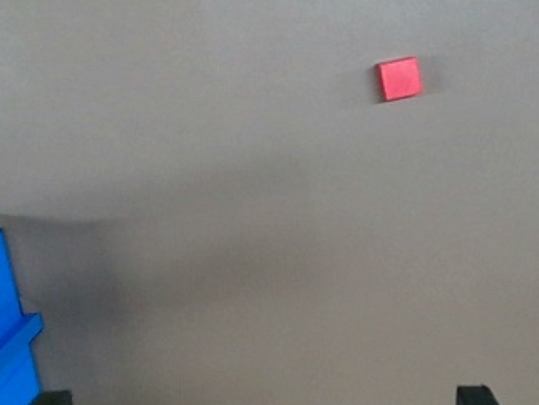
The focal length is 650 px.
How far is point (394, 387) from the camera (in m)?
0.714
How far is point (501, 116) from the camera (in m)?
0.655
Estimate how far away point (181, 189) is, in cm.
67.6
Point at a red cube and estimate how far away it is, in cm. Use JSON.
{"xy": [397, 79], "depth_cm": 62.7}
